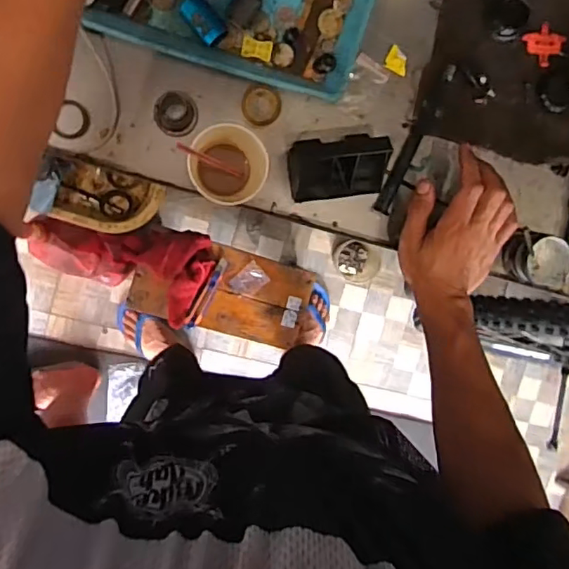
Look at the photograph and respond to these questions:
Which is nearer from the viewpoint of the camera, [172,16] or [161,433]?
[161,433]

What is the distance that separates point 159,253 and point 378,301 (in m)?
0.646

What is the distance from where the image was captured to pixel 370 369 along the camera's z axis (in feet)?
5.096

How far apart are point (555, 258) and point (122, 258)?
0.875 metres

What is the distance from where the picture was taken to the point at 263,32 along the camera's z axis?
56.3 cm

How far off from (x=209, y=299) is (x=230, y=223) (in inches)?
10.73

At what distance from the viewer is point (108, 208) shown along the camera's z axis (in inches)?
26.29

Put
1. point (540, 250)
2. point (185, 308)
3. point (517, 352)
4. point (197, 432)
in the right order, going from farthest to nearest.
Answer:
point (517, 352) → point (185, 308) → point (540, 250) → point (197, 432)

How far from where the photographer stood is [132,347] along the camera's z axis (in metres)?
1.404

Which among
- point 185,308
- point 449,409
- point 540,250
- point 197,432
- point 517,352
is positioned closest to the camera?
point 197,432

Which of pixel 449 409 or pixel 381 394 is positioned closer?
pixel 449 409

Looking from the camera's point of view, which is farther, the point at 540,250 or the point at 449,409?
the point at 540,250

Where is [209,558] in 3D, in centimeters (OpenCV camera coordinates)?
(-3.4, 12.6, 25.5)

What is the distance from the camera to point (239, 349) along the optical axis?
1.478 metres

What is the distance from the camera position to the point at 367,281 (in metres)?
1.495

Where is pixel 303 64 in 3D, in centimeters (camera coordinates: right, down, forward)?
(1.9, -22.9, 57.8)

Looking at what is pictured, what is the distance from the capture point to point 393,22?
595mm

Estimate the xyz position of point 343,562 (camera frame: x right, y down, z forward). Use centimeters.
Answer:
(2.8, 13.0, 26.0)

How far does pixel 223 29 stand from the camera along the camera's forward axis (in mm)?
541

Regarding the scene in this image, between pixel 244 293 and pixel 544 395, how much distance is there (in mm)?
969

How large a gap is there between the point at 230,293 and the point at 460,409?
776 millimetres

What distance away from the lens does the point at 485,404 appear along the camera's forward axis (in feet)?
1.706

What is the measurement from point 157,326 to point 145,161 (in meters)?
0.866
